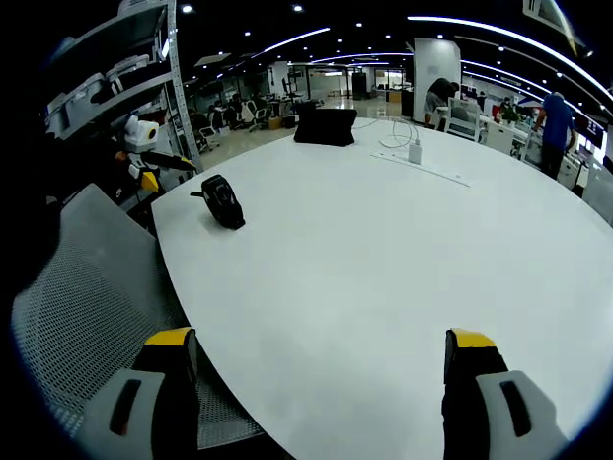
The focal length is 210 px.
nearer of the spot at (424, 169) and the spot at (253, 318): spot at (253, 318)
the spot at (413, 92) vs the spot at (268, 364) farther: spot at (413, 92)
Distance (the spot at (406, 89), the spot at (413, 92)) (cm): 31.6
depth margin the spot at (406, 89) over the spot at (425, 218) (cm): 404.1
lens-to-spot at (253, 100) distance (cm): 453.5
